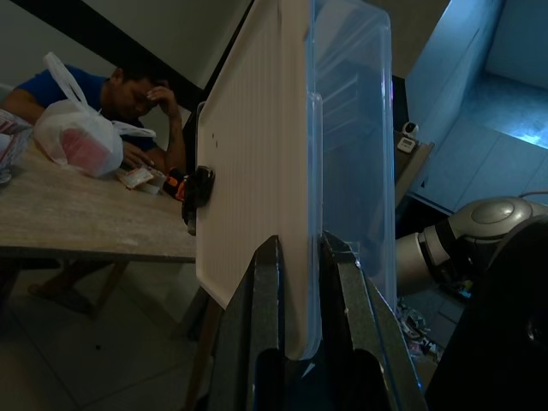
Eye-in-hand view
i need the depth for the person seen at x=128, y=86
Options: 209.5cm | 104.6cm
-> 104.6cm
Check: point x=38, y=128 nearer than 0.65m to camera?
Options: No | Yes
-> No
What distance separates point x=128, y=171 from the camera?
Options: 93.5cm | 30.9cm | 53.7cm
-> 93.5cm
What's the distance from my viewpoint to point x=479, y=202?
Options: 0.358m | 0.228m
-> 0.358m
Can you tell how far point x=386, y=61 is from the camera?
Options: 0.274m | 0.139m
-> 0.139m
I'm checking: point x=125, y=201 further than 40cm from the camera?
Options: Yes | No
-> Yes
